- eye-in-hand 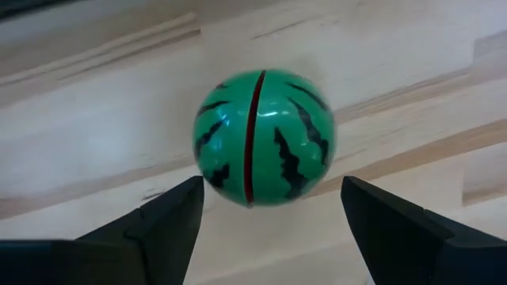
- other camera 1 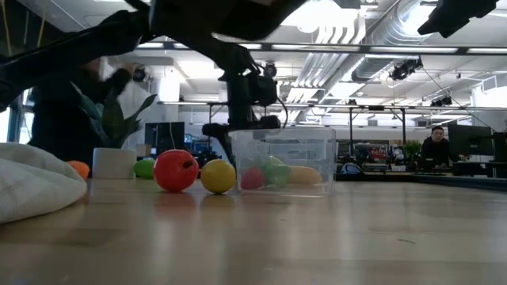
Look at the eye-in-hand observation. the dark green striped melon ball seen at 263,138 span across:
2.3 inches
